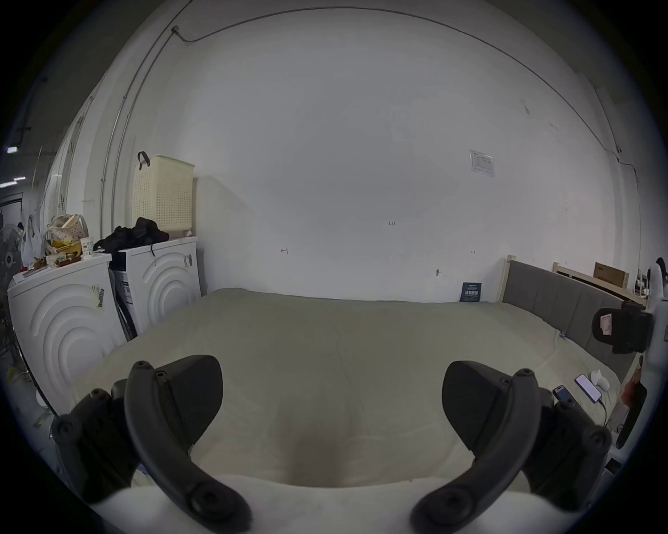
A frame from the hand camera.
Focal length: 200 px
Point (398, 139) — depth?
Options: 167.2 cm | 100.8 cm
100.8 cm
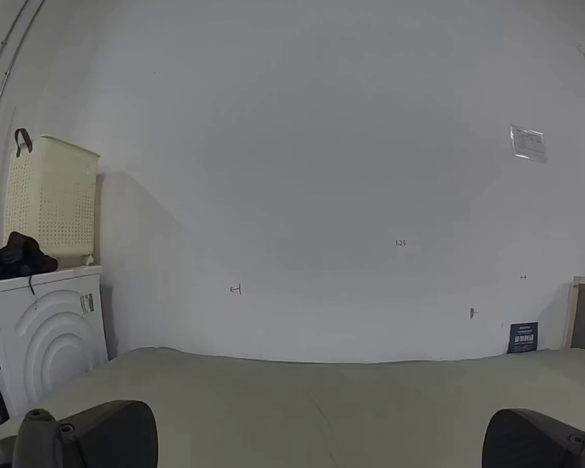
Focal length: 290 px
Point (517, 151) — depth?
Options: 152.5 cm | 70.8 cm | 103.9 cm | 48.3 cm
103.9 cm
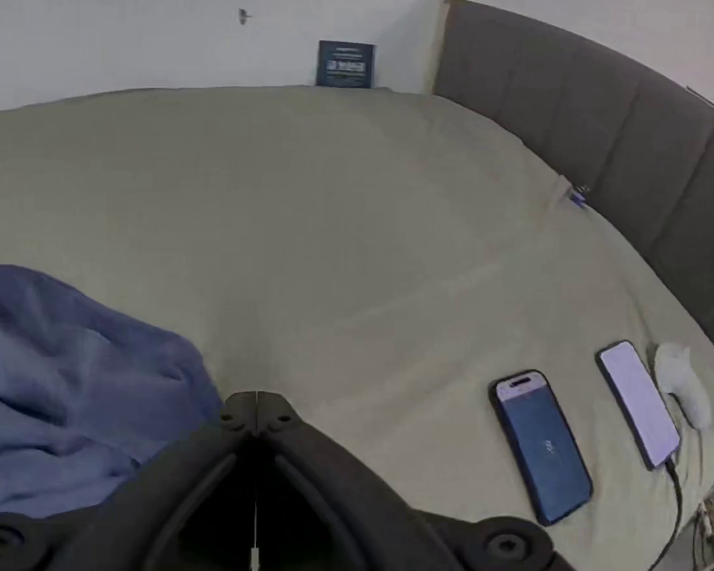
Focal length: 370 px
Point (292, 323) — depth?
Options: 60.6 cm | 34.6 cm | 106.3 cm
34.6 cm
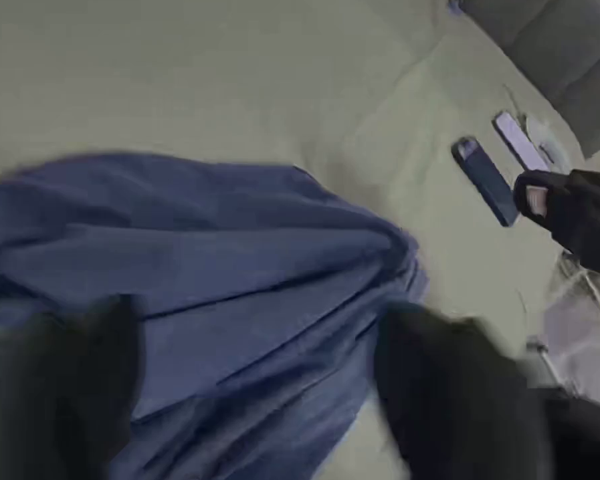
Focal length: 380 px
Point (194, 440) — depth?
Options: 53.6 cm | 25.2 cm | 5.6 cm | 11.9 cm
25.2 cm
